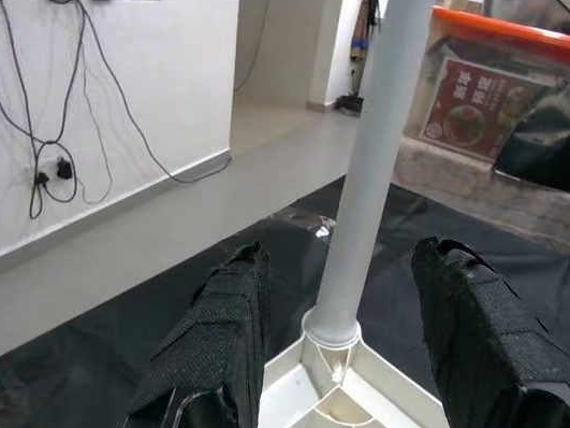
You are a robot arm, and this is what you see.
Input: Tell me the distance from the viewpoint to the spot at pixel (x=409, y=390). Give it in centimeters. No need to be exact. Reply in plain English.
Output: The depth of the spot at pixel (x=409, y=390) is 35 centimetres.
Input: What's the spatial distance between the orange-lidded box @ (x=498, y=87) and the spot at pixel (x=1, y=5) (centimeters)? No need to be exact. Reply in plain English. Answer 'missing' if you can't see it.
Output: The distance from the orange-lidded box @ (x=498, y=87) to the spot at pixel (x=1, y=5) is 124 centimetres.
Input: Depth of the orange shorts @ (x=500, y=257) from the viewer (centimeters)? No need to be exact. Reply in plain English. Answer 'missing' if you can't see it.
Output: missing
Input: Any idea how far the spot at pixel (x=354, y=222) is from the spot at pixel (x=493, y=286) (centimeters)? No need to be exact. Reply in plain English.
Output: The direct distance between the spot at pixel (x=354, y=222) and the spot at pixel (x=493, y=286) works out to 22 centimetres.
